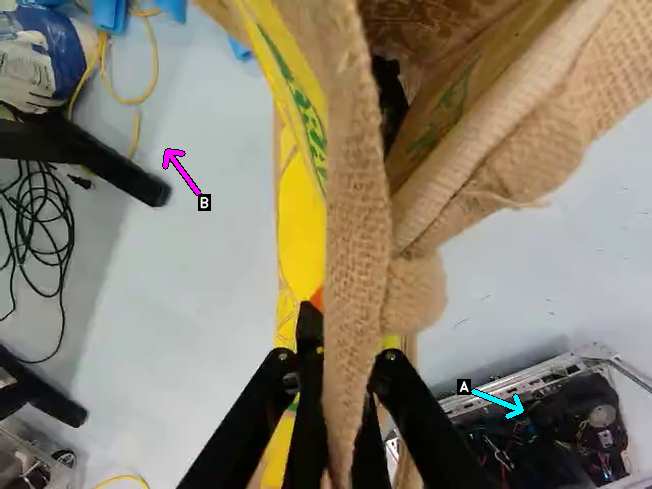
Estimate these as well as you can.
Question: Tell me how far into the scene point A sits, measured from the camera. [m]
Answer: about 0.525 m

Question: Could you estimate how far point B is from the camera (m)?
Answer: about 0.604 m

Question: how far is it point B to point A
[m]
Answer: about 1.032 m

